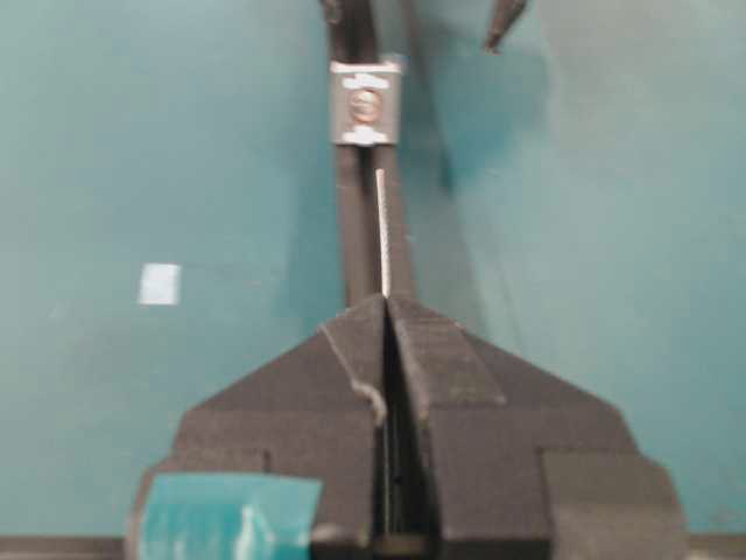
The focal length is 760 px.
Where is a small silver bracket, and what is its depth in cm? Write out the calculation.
Position in the image: (366, 90)
Opposite edges: (331, 102), (399, 102)
Apparent size = 399 − 331 = 68 px
Actual size ≈ 2.1 cm
Depth = focal length × actual size / apparent size = 760 × 2.1 / 68 = 23.5 cm
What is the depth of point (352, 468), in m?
0.074
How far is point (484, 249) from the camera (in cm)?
26.6
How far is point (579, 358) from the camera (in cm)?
23.6
